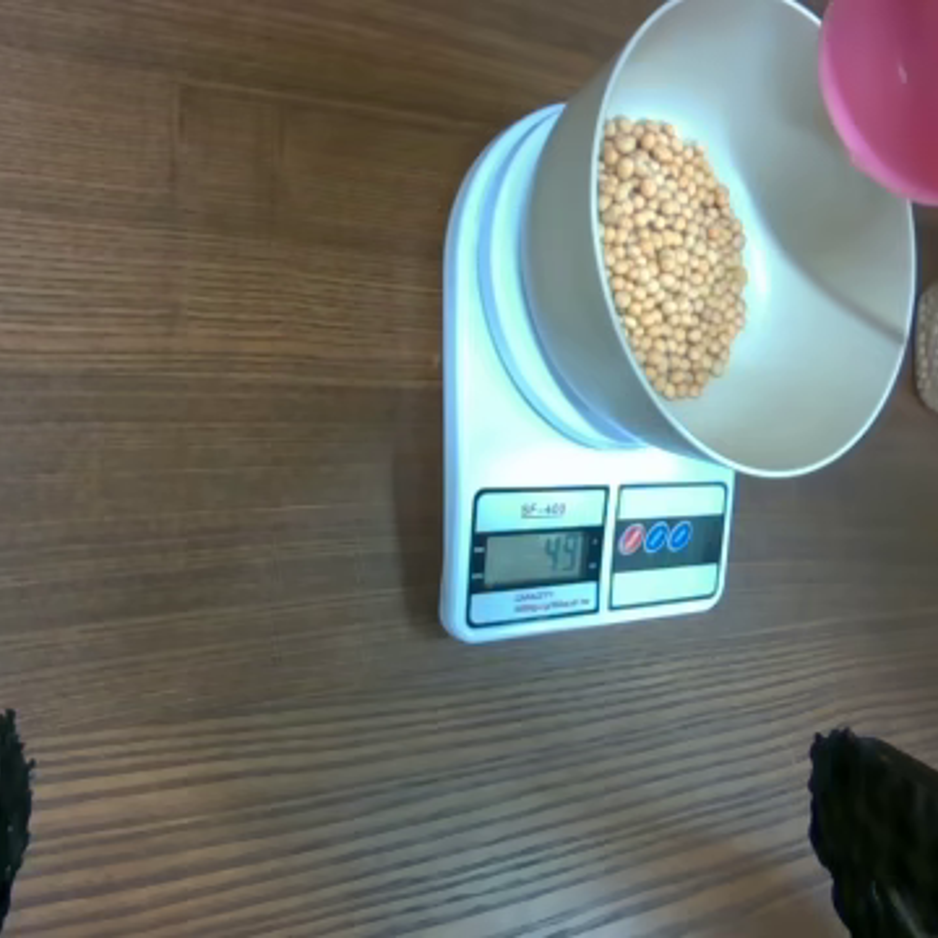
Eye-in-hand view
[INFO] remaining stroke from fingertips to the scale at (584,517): 9 inches
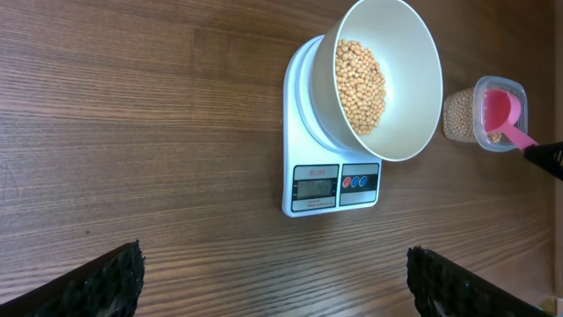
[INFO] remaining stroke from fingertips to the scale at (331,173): 9 inches
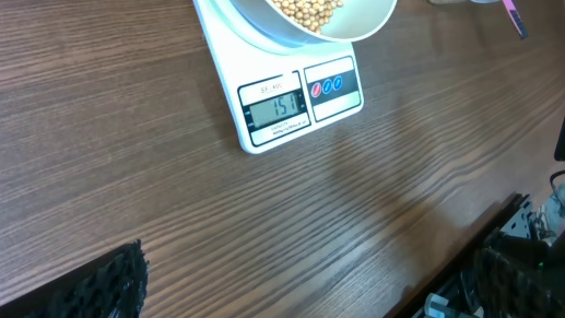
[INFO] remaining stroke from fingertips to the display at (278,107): 9 inches
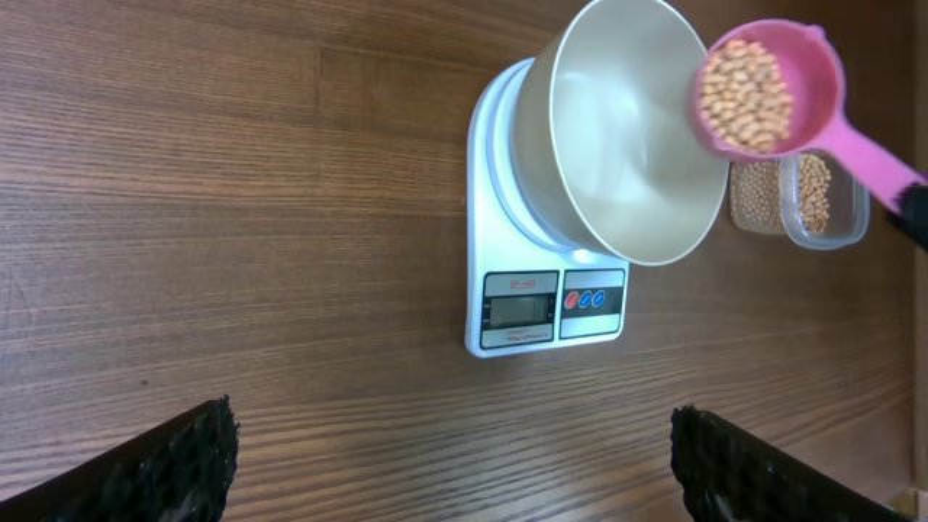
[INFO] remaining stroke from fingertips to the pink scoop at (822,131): 7 inches
